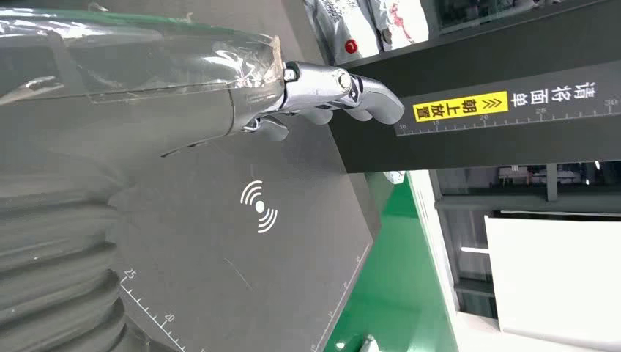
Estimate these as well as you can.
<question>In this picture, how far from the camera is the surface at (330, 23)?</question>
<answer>Roughly 41.9 cm</answer>
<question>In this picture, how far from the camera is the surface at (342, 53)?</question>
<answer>Roughly 43.9 cm</answer>
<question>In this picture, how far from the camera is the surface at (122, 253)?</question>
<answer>Roughly 20.2 cm</answer>
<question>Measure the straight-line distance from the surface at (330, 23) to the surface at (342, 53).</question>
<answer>Roughly 4.2 cm</answer>
